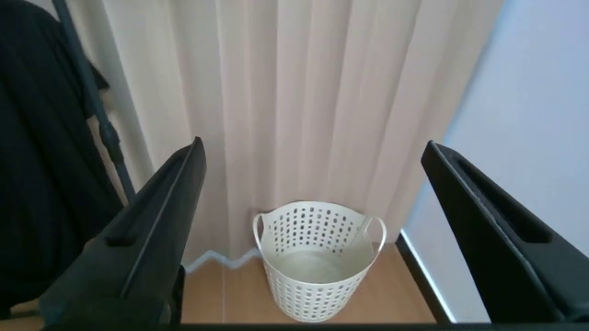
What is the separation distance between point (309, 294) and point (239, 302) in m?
0.369

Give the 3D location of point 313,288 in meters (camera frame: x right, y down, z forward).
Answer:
(0.067, 0.383, 0.928)

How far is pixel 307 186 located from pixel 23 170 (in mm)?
821

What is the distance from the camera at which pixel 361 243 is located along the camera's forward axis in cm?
119.7

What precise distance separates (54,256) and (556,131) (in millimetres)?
1273

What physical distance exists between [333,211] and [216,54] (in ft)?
2.614

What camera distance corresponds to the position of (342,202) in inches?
49.60

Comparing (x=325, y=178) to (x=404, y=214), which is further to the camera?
(x=404, y=214)

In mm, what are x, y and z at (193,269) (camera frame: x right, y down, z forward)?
(-424, 447, 1271)

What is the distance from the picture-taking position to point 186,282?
122.6 centimetres

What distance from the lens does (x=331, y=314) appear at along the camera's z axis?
3.775ft

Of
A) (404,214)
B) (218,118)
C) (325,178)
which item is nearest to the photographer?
(218,118)

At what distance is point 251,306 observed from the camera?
1168mm

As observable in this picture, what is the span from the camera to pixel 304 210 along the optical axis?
125.2 cm

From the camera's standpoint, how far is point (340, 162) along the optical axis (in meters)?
1.082

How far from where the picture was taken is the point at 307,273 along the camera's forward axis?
1.334 m

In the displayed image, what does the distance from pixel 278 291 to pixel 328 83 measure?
0.719m

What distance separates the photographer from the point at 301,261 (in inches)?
53.86

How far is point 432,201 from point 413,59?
2.136 feet

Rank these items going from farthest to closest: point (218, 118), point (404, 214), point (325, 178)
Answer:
point (404, 214) → point (325, 178) → point (218, 118)

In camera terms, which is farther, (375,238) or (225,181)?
(375,238)

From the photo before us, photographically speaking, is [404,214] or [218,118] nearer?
[218,118]

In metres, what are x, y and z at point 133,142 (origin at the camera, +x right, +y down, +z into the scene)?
(-0.469, -0.070, 0.872)
